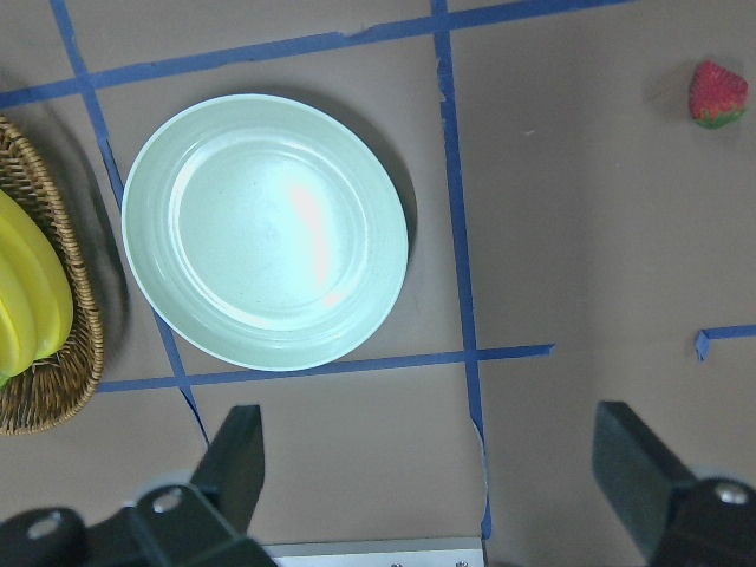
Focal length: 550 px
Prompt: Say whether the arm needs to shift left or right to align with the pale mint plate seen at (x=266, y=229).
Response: left

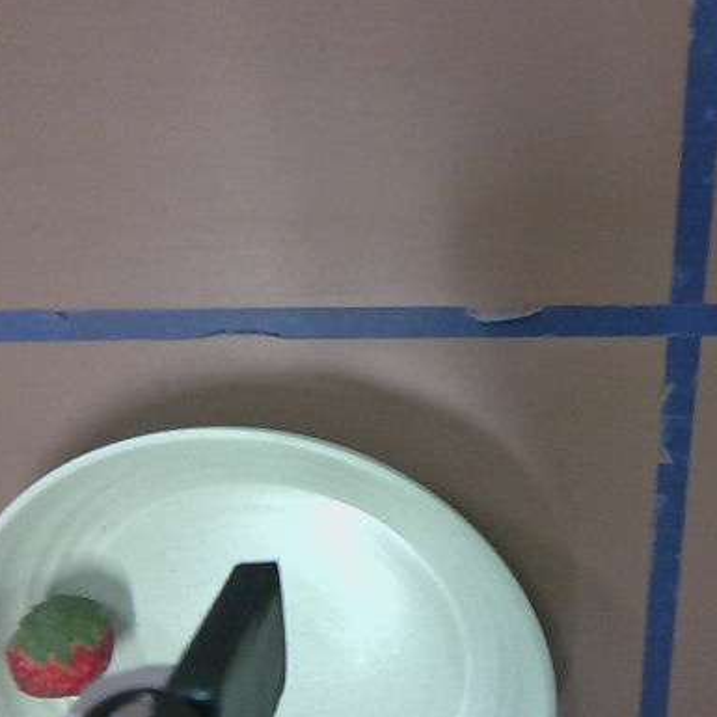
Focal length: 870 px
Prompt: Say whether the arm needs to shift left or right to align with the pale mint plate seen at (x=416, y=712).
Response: left

